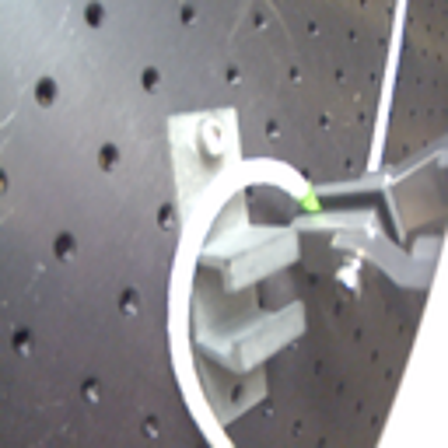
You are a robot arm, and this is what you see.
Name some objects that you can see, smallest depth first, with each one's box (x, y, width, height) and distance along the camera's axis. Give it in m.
gray metal bracket: [168, 108, 136, 316], 0.110 m
metal screw: [200, 119, 28, 39], 0.123 m

